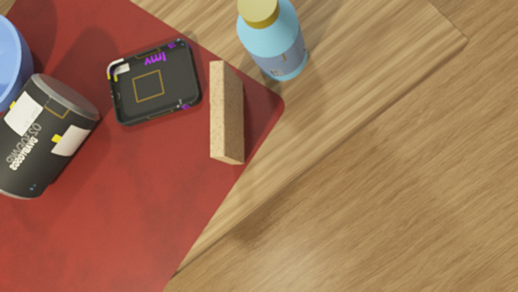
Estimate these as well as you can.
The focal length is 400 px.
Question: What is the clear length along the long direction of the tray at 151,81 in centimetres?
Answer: 9 cm

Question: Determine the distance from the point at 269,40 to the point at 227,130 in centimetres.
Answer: 8 cm

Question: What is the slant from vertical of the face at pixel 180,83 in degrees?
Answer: 90 degrees

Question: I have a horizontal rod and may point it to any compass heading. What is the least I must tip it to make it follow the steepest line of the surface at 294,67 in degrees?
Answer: 90 degrees

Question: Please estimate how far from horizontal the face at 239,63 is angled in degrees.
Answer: 0 degrees

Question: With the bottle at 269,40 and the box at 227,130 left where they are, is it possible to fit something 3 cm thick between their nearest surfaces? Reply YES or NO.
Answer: NO

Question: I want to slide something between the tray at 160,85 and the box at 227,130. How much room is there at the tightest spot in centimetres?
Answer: 3 cm

